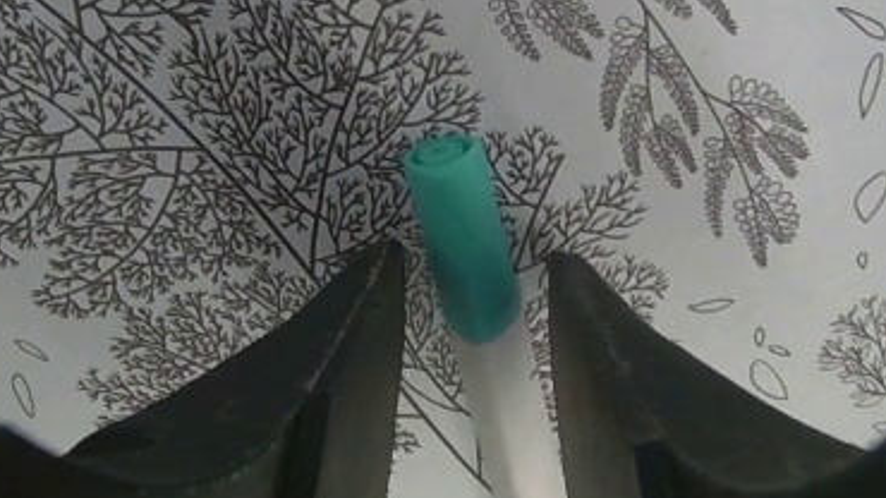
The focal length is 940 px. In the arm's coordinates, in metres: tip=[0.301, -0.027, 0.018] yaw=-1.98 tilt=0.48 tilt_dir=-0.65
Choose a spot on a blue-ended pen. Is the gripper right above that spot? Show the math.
Blue-ended pen: pixel (448, 175)
Going straight down, the gripper lands at: (473, 272)
Error right in the picture: about -0.004 m
Error up in the picture: about 0.020 m
Picture right, in the arm's axes = (cos(yaw), sin(yaw)) = (cos(-1.98), sin(-1.98)) = (-0.398, -0.917)
Picture up, in the arm's axes = (-sin(yaw), cos(yaw)) = (0.917, -0.398)
Move = error right * picture right + error up * picture up = -0.004 * (-0.398, -0.917) + 0.020 * (0.917, -0.398) = (0.020, -0.004) m
Target = tip + move = (0.301, -0.027) + (0.020, -0.004) = (0.321, -0.031) m
Length of the move = sqrt(0.020^2 + (-0.004)^2) = 0.02040 m
Lined up (within 0.02 m)? 0.02040 >= 0.02, so no
